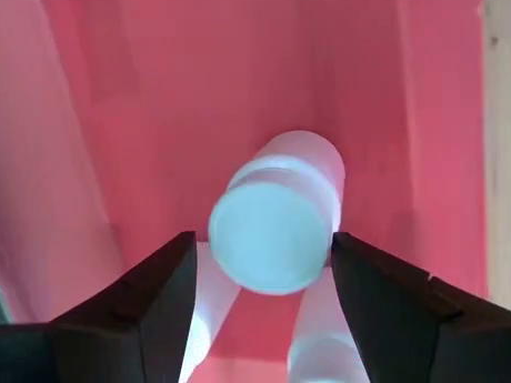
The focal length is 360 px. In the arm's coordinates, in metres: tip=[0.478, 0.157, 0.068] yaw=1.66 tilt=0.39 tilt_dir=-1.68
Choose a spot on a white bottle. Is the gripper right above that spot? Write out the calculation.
White bottle: at (276, 219)
Going straight down, the gripper lands at: (267, 244)
Offset right in the image: about 0.003 m
Offset up in the image: about 0.011 m
Image right, in the arm's axes = (cos(yaw), sin(yaw)) = (cos(1.66), sin(1.66)) = (-0.089, 0.996)
Image up, in the arm's axes = (-sin(yaw), cos(yaw)) = (-0.996, -0.089)
Move = offset right * image right + offset up * image up = 0.003 * (-0.089, 0.996) + 0.011 * (-0.996, -0.089) = (-0.011, 0.002) m
Target = tip + move = (0.478, 0.157) + (-0.011, 0.002) = (0.467, 0.159) m
Length of the move = sqrt((-0.011)^2 + 0.002^2) = 0.011 m
Lined up (within 0.02 m)? 0.011 < 0.02, so yes
